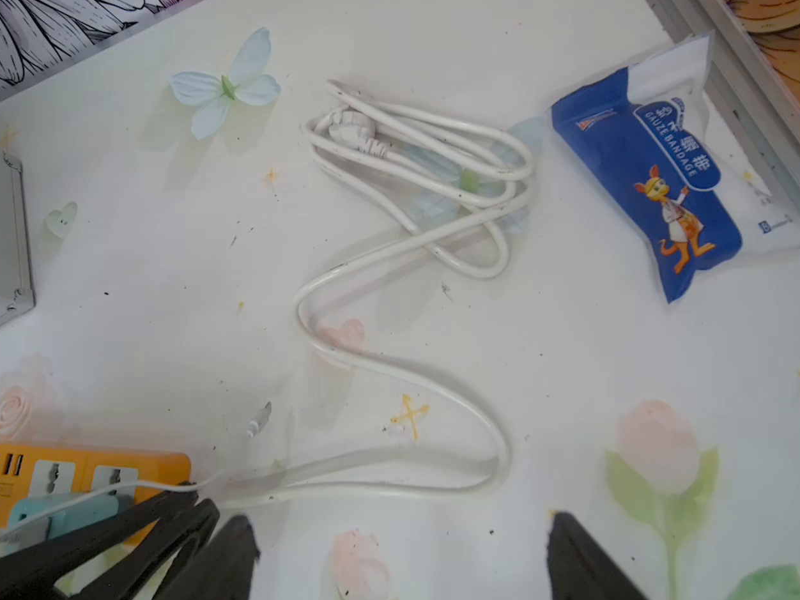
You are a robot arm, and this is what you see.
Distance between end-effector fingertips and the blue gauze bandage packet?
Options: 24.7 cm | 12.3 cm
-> 24.7 cm
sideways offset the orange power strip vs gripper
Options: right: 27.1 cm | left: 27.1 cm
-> left: 27.1 cm
